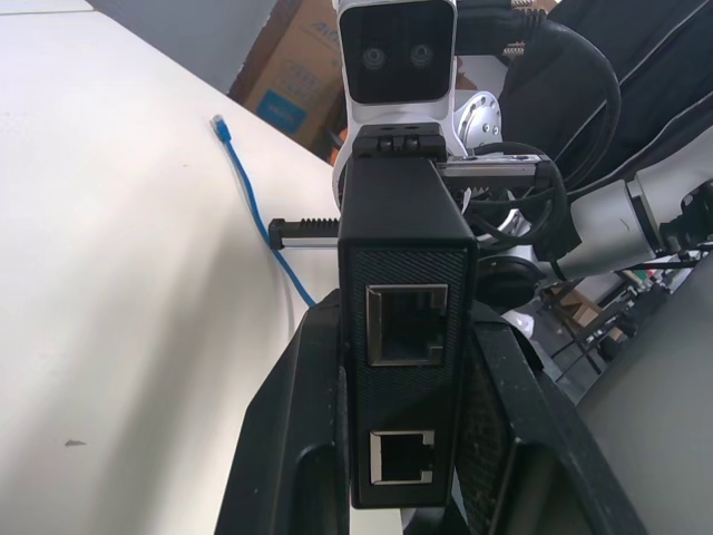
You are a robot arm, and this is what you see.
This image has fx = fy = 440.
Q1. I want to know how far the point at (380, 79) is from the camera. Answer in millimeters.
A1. 171

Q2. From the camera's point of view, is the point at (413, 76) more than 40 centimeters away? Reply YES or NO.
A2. NO

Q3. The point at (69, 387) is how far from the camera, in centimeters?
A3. 19.3

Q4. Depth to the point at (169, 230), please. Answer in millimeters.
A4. 315

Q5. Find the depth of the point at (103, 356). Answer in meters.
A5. 0.214

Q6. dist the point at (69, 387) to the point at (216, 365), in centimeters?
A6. 8.0

